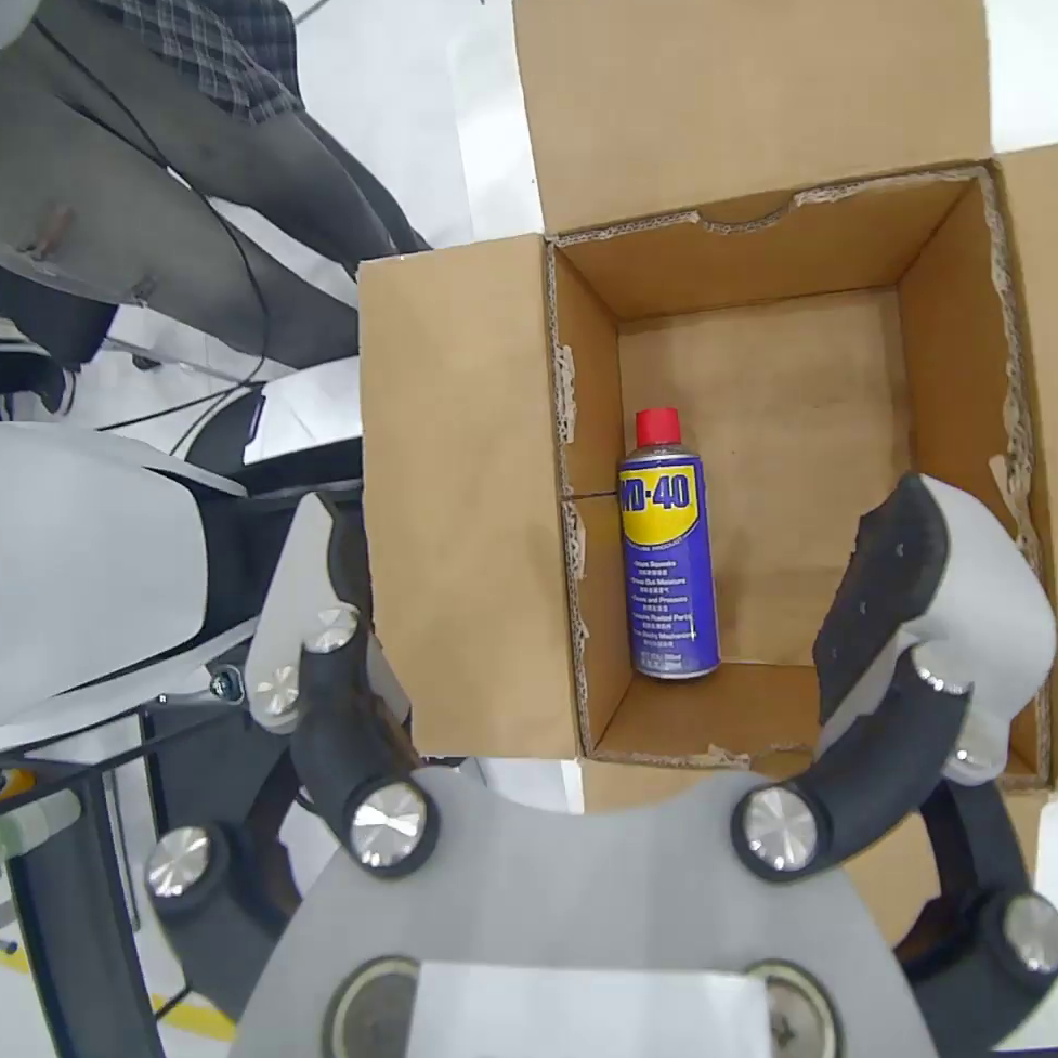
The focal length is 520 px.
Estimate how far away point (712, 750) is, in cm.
28.1
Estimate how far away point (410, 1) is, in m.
1.21
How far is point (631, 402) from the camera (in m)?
0.43
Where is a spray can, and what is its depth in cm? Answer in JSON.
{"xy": [670, 558], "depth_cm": 36.3}
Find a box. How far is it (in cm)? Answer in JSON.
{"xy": [756, 60], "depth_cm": 25.1}
